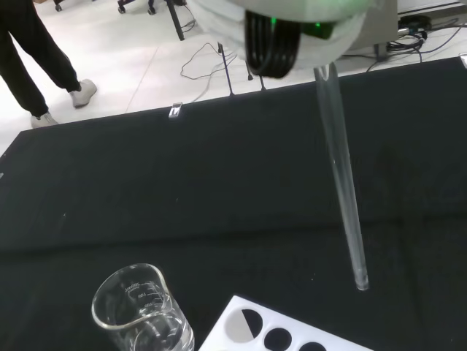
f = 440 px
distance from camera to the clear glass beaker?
The clear glass beaker sits about 17.7 inches away.

